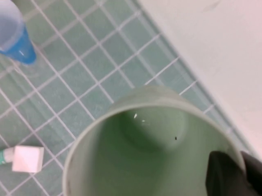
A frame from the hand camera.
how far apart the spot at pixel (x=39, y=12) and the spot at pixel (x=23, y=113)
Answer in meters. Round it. The distance is about 0.17 m.
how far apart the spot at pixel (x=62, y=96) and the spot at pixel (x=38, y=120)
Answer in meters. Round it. The distance is about 0.05 m.
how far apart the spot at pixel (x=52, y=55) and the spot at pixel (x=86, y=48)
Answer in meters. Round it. The distance is about 0.06 m.
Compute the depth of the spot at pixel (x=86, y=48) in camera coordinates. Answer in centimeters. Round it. 41 cm from the camera.
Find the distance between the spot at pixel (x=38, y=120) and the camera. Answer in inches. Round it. Approximately 15 in.
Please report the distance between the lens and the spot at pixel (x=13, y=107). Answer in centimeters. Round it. Approximately 38 cm.
